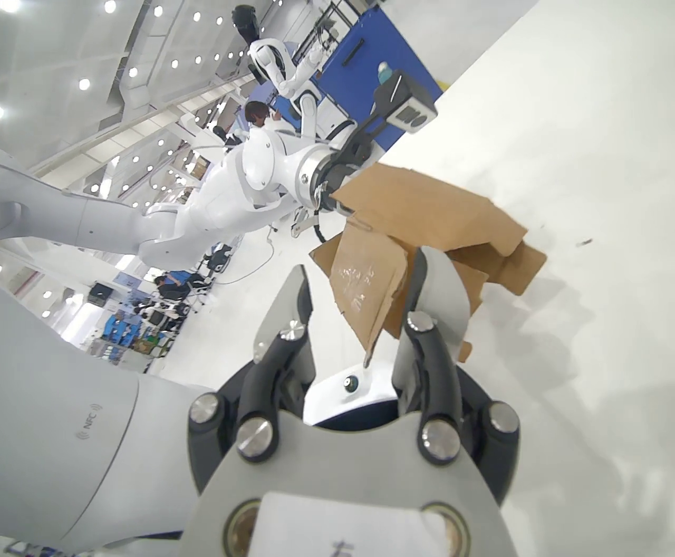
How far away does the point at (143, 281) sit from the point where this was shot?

417.2cm

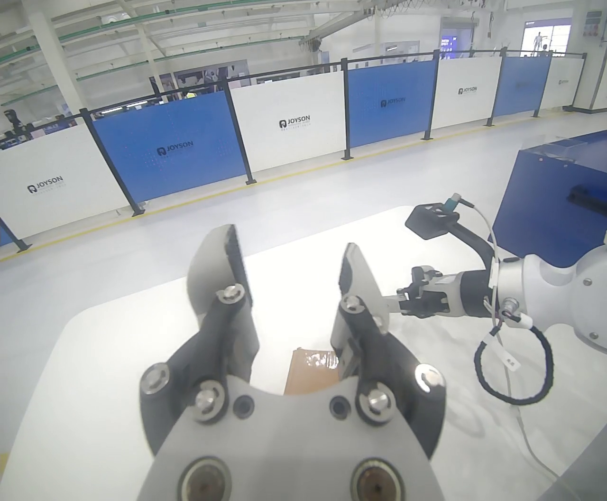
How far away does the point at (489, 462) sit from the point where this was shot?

22.7cm

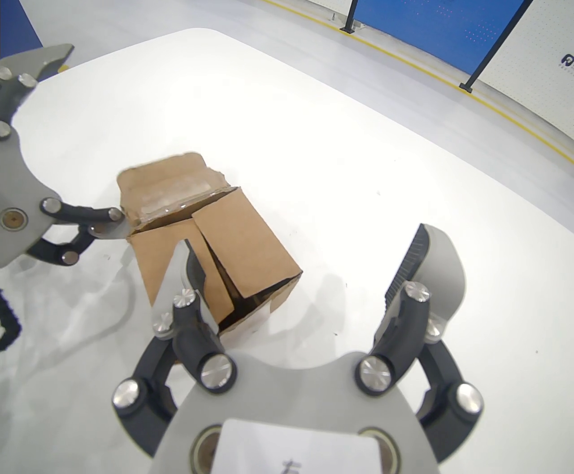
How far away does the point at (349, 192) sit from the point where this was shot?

28.1cm

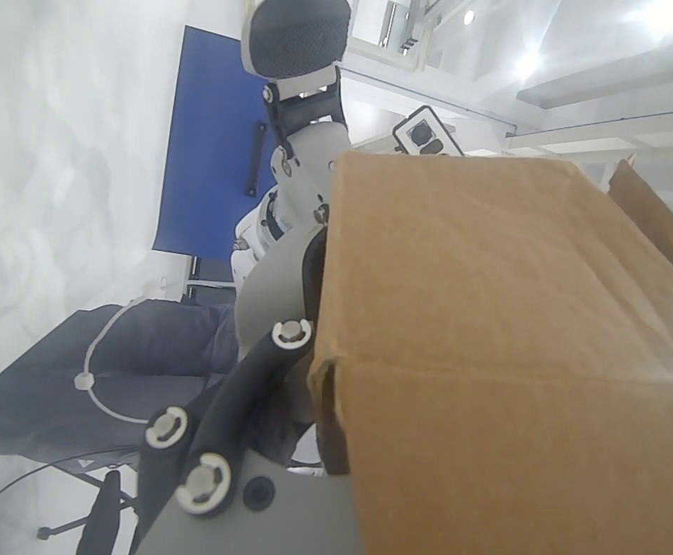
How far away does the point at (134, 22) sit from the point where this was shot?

31.4cm

